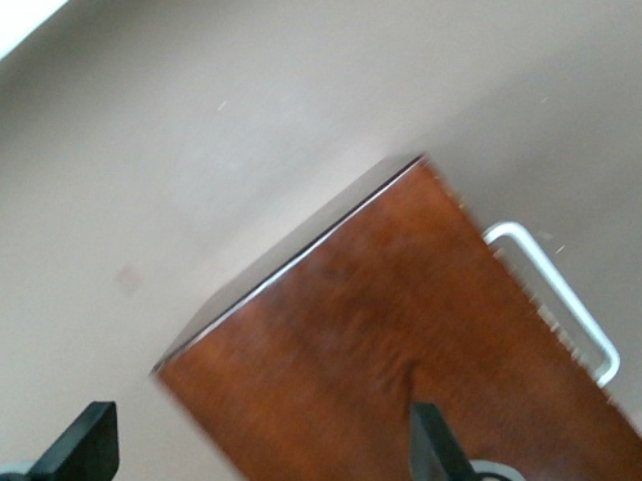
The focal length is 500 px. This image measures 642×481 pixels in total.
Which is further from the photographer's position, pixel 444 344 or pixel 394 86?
pixel 394 86

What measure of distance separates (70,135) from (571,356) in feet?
1.76

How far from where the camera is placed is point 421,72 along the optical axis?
54.3 centimetres

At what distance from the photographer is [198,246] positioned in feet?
1.85

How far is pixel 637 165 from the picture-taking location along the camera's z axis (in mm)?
560

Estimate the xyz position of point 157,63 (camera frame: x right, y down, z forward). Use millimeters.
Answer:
(-181, -195, 536)

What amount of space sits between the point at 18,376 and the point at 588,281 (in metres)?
0.68

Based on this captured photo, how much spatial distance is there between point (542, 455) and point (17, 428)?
0.58 m

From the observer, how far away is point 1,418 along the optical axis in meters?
0.59

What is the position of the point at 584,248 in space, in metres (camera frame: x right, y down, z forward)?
(0.296, 0.009, 0.573)

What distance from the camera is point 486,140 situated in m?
0.55

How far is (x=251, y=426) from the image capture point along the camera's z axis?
0.38m

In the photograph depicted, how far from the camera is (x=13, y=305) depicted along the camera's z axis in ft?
1.88

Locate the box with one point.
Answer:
(395, 364)

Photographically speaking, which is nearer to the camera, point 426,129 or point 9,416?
point 426,129

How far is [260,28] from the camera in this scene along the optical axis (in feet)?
1.75

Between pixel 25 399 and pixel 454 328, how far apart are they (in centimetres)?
52.3

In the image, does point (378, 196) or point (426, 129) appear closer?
point (378, 196)
